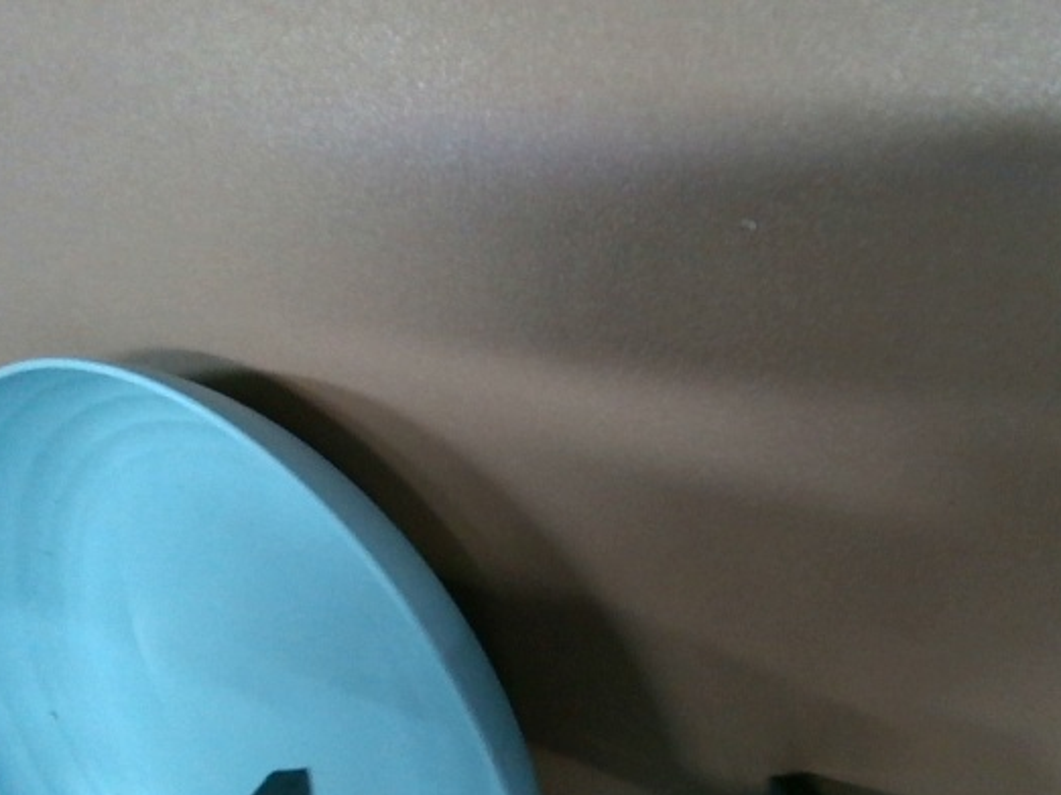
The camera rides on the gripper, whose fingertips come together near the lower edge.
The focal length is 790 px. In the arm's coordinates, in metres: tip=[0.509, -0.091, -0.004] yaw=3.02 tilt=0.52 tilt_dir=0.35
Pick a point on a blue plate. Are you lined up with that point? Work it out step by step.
Blue plate: pixel (185, 651)
Spot straight below the gripper: (555, 764)
Offset right in the image ≈ -0.108 m
Offset up in the image ≈ 0.003 m
Image right, in the arm's axes = (cos(yaw), sin(yaw)) = (cos(3.02), sin(3.02)) = (-0.993, 0.121)
Image up, in the arm's axes = (-sin(yaw), cos(yaw)) = (-0.121, -0.993)
Move = offset right × image right + offset up × image up = -0.108 × (-0.993, 0.121) + 0.003 × (-0.121, -0.993) = (0.107, -0.016) m
Goal = tip + move = (0.509, -0.091) + (0.107, -0.016) = (0.616, -0.107) m
Distance to move = √(0.107² + (-0.016)²) = 0.108 m
Lined up (within 0.02 m)? 0.108 ≥ 0.02, so no
